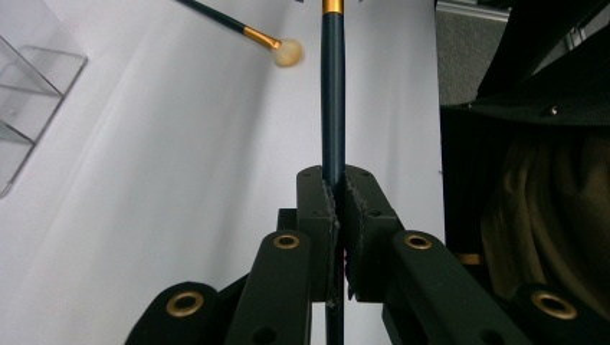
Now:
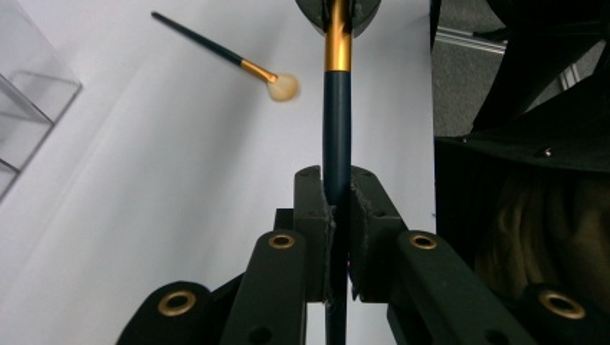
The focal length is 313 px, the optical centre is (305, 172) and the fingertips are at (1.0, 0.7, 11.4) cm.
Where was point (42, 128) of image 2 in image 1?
[52, 101]
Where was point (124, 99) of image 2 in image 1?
[130, 71]
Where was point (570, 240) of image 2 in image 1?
[577, 196]
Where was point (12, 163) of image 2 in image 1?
[27, 134]
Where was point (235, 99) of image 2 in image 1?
[240, 67]
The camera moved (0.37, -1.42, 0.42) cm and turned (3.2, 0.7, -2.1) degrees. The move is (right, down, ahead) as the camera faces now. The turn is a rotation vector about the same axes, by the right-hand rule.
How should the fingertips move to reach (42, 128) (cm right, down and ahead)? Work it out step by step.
In image 1: (52, 101)
Lens distortion: small
Without the rotation = (52, 101) rotated by (-3.2, -0.7, 2.1) degrees = (51, 109)
Shift in y = 109 - 128 = -19 px
Pixels from centre = 109 - 172 = -63 px
Depth = (focal length × move down - pixels from centre × move ahead) / shift = (313 × (-1.42) - (-63) × 0.42) / (-19) = (-444.46 - (-26.46)) / (-19) = -418 / (-19) = 22.0 cm
Right of the camera ≈ -18.7 cm
Down from the camera ≈ -3.1 cm
Offset = (right, down, depth) - fingertips = (-18.7, -3.1, 22.0) - (1.0, 0.7, 11.4) = (-19.7, -3.8, 10.6) cm
Between the fingers? no
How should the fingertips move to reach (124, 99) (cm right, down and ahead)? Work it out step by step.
In image 1: (130, 71)
Lens distortion: small
Without the rotation = (130, 71) rotated by (-3.2, -0.7, 2.1) degrees = (131, 83)
Shift in y = 83 - 99 = -16 px
Pixels from centre = 83 - 172 = -89 px
Depth = (focal length × move down - pixels from centre × move ahead) / shift = (313 × (-1.42) - (-89) × 0.42) / (-16) = (-444.46 - (-37.38)) / (-16) = -407.08 / (-16) = 25.4 cm
Right of the camera = (x - centre x) × depth / focal length = (124 - 305) × 25.4 / 313 = -14.7 cm
Down from the camera = (y - centre y) × depth / focal length = (99 - 172) × 25.4 / 313 = -5.9 cm
Offset = (right, down, depth) - fingertips = (-14.7, -5.9, 25.4) - (1.0, 0.7, 11.4) = (-15.7, -6.6, 14.0) cm
Between the fingers? no
